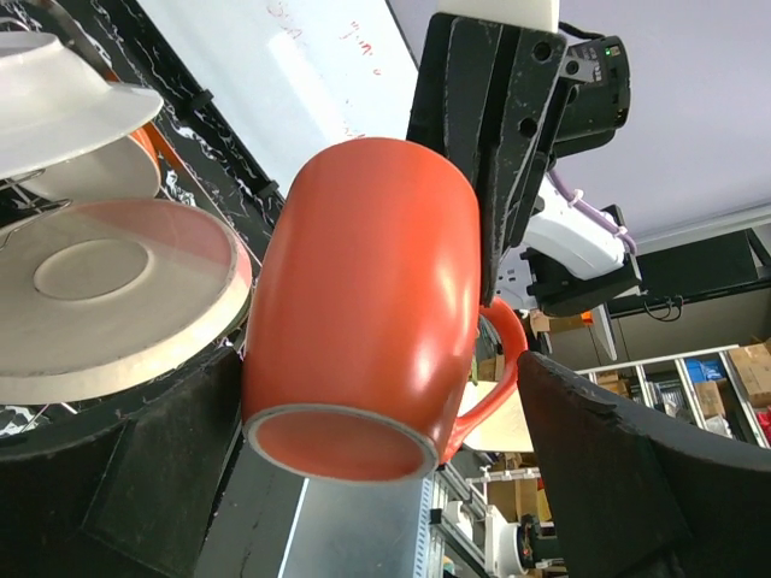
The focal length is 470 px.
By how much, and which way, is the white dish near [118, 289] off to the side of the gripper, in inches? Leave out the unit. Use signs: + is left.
6.9
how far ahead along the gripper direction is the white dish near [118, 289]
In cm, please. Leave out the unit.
11.7
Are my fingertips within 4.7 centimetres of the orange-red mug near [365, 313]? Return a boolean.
True
